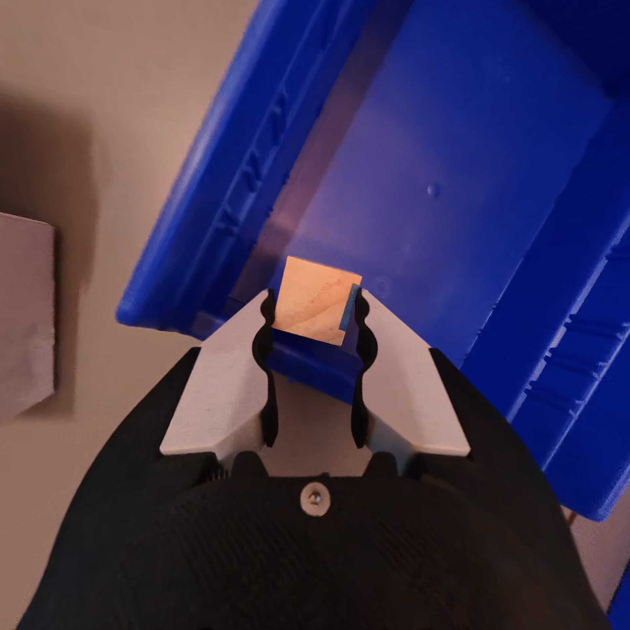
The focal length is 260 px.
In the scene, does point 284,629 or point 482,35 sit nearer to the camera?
point 284,629

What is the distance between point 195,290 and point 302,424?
0.448 ft

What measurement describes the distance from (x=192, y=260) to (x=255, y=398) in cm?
5.4

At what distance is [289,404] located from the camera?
0.196 metres

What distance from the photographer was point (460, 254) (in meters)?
0.196

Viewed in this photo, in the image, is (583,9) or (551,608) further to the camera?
(583,9)

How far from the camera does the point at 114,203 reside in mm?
158

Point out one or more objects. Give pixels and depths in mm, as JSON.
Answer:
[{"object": "blue bin", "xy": [477, 170], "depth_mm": 188}, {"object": "wooden cube", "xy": [315, 300], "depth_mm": 136}]

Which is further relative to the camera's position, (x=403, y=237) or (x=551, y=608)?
(x=403, y=237)

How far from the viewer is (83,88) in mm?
147

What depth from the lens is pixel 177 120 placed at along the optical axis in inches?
6.18

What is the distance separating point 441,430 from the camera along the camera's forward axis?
6.6cm

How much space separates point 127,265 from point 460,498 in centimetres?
19.6

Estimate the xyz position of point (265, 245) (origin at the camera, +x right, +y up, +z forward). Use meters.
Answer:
(-0.032, 0.046, 0.174)

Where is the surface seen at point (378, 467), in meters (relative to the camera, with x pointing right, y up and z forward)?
(0.014, -0.033, 0.058)

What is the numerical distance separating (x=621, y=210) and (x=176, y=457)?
0.843ft

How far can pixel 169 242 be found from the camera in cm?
7.4

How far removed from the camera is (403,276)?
0.630 ft
